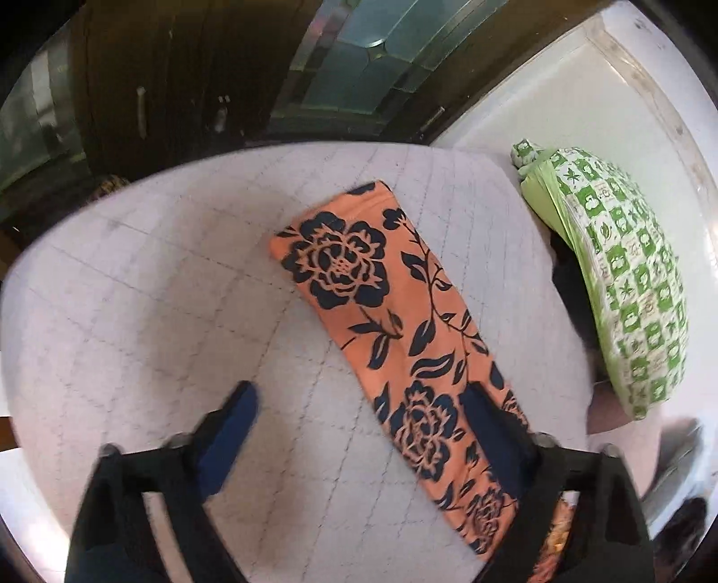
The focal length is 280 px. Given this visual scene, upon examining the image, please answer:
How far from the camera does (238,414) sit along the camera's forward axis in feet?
0.27

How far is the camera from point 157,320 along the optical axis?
0.407 feet

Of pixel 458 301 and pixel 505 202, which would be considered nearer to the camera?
pixel 458 301

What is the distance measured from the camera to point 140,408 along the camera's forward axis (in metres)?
0.11

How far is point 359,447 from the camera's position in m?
0.16

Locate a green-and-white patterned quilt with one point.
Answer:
(628, 268)

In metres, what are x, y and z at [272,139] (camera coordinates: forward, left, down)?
(0.518, 0.195, -0.382)

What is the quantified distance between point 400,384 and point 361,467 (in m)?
0.06

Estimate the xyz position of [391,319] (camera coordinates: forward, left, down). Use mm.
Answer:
(178, -22, 8)

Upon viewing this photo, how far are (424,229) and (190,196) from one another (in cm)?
19.9

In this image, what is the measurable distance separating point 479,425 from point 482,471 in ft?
0.50

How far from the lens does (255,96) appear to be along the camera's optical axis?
0.40 m

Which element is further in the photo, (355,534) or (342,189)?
(342,189)

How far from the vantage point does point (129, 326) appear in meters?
0.12

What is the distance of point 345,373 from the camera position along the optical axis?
169 mm

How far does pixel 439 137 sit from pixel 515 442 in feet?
3.22

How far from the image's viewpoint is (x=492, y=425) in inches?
3.08

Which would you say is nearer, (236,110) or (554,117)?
(236,110)

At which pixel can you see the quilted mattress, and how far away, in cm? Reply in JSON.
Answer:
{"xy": [157, 292], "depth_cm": 12.7}
